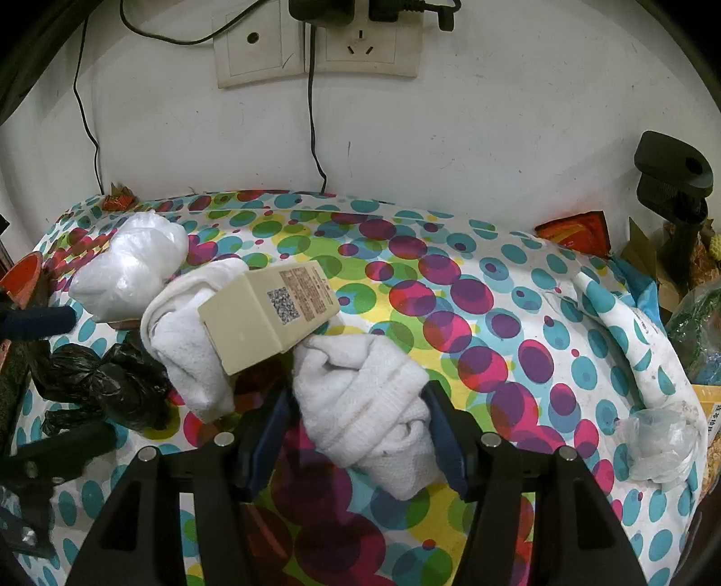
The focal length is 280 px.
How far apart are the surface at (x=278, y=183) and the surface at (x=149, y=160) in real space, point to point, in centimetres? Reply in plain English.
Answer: The distance from the surface at (x=278, y=183) to the surface at (x=149, y=160) is 18.5 cm.
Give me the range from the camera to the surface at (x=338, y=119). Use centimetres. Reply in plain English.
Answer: From the viewpoint of this photo, the surface at (x=338, y=119) is 18.5 cm away.
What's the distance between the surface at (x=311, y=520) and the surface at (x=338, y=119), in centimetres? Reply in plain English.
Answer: Straight-line distance, the surface at (x=311, y=520) to the surface at (x=338, y=119): 25.9 cm.
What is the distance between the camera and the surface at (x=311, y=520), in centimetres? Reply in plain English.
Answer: The surface at (x=311, y=520) has a depth from the camera of 8.9 cm.
